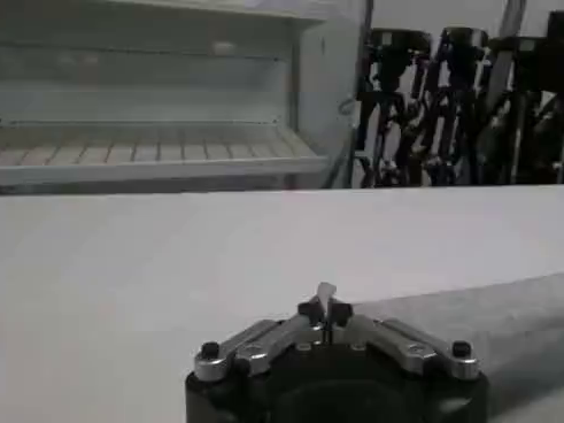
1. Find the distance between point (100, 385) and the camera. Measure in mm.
About 278 millimeters
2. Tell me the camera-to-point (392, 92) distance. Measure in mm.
About 1127 millimeters
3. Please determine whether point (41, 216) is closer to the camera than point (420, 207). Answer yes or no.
Yes
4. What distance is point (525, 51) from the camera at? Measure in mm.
About 1237 millimeters
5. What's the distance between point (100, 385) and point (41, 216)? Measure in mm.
About 310 millimeters
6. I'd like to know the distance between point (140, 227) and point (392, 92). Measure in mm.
About 897 millimeters
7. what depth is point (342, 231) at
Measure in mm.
About 516 millimeters
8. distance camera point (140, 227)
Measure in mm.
About 495 millimeters
